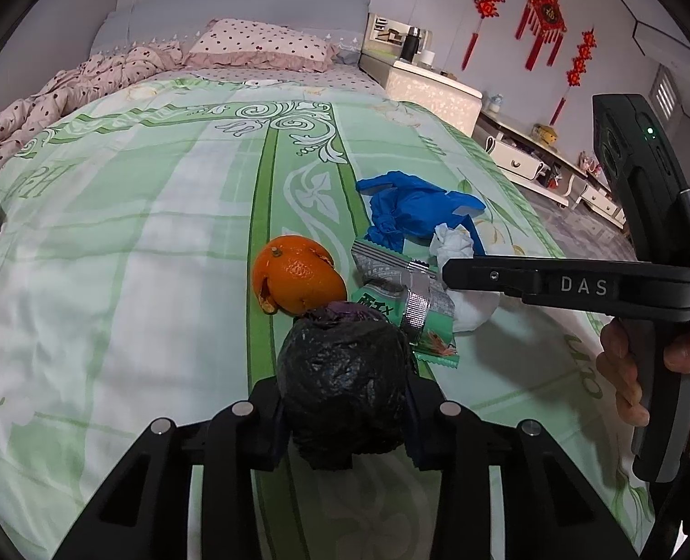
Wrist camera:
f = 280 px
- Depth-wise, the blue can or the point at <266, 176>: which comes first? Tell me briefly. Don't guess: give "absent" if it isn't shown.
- absent
- Give me the depth of the orange peel. Use inches. Tell me briefly. Don't guess: give "absent" if it isn't shown.
- About 5.9 in.
- Locate a black crumpled bag with one point. Don't guess: give "absent" if it isn't shown.
- <344, 390>
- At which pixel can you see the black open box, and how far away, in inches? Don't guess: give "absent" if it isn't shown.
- absent
- Any silver foil wrapper in view?
- Yes
- Estimate how far from the lens the point at <565, 252> is. Use inches. Tell me briefly.
- It's roughly 56.9 in from the lens.
- Looking at this photo, what's the depth of the white bedside cabinet, in inches? Tell me briefly. Don't guess: give "absent" if it isn't shown.
- Its depth is about 36.7 in.
